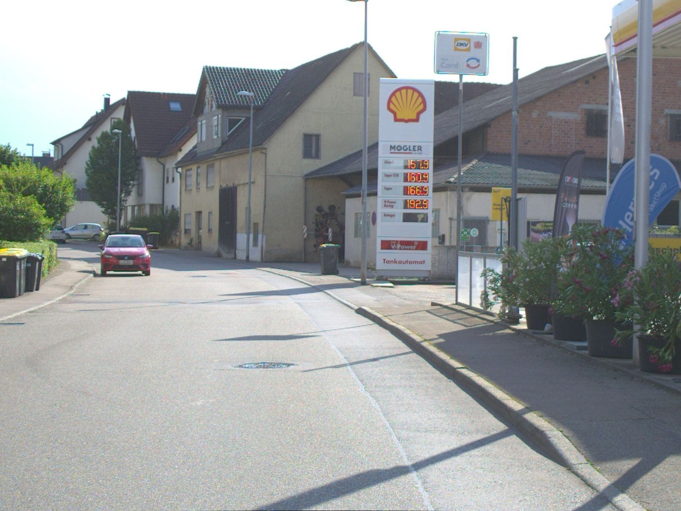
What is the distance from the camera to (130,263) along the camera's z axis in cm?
5075

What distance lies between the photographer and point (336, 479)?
9119 millimetres

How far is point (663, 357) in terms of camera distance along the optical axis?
13.7 meters

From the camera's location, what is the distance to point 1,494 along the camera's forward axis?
28.0 ft

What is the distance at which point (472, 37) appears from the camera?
27868 mm

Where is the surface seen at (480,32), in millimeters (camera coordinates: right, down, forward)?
(2670, -4221, 27791)

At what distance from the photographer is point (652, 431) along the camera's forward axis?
10492 millimetres

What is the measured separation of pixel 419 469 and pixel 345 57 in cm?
6746

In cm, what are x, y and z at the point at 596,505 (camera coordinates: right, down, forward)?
(144, 140, 826)

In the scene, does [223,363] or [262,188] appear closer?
[223,363]

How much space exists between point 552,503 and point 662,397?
176 inches

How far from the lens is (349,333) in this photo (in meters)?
22.1

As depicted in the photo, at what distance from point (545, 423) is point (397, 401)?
273 centimetres

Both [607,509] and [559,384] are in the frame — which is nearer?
[607,509]

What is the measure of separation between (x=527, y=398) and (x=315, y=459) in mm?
3227

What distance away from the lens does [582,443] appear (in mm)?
10119

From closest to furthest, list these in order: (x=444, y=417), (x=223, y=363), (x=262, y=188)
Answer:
(x=444, y=417) → (x=223, y=363) → (x=262, y=188)

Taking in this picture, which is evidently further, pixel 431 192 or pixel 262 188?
pixel 262 188

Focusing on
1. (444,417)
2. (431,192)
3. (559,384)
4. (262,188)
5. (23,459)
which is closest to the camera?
(23,459)

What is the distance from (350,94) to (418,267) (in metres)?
29.0

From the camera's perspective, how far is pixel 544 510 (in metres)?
8.15

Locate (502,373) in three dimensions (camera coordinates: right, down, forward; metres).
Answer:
(1.65, 1.20, 14.92)

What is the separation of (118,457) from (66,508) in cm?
196
